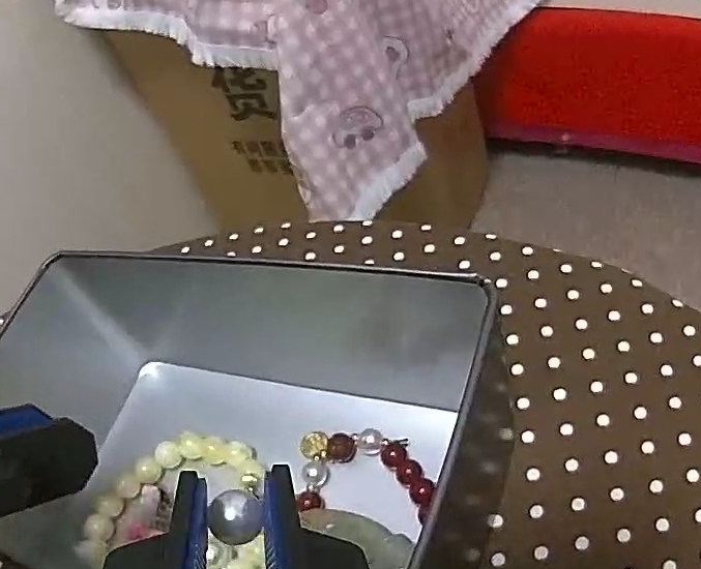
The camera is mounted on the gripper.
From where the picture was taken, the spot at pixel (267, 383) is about 21.8 centimeters away.
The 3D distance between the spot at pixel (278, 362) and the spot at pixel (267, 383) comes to 1.9 centimeters.
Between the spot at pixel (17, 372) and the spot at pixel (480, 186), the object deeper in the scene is the spot at pixel (480, 186).
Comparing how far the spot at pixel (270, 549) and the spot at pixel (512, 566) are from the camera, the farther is the spot at pixel (512, 566).
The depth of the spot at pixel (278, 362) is 20.3 centimeters.
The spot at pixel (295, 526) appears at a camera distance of 9.7 centimeters.
